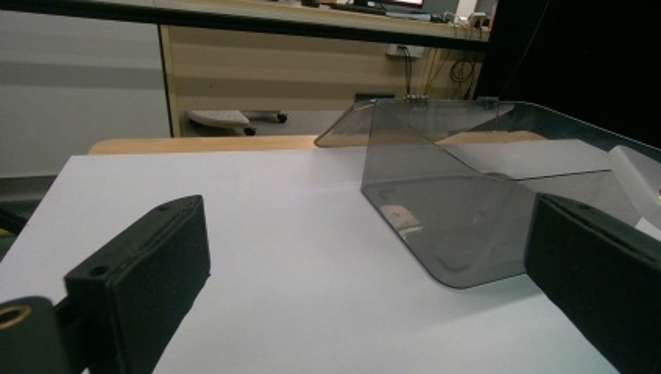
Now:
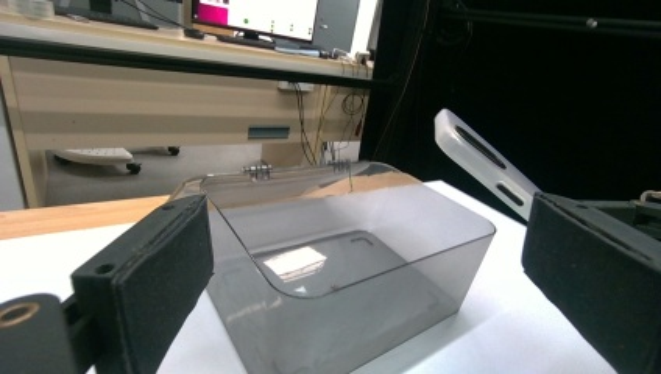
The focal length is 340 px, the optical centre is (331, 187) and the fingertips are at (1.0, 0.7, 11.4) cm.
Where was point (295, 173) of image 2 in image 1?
[449, 105]
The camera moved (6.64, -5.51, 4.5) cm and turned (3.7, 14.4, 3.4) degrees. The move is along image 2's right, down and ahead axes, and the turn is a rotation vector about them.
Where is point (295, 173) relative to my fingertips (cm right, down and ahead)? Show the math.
In image 1: (449, 105)
Lens distortion: small
Without the rotation = (449, 105) rotated by (-3.7, -14.4, -3.4) degrees = (354, 128)
Parallax in x = 354 − 295 = 59 px
Pixels from centre = 354 − 331 = 23 px
Depth = (focal length × move right − pixels from centre × move ahead) ÷ parallax = (340 × 6.64 − 23 × 4.5) ÷ 59 = (2257.6 − 103.5) ÷ 59 = 2154.1 ÷ 59 = 36.5 cm
Right of the camera = (x − centre x) × depth ÷ focal length = (295 − 331) × 36.5 ÷ 340 = -3.9 cm
Down from the camera = (y − centre y) × depth ÷ focal length = (173 − 187) × 36.5 ÷ 340 = -1.5 cm
From the fingertips = (right, down, depth) − fingertips = (-3.9, -1.5, 36.5) − (1.0, 0.7, 11.4) = (-4.9, -2.2, 25.1) cm
Between the fingers? no
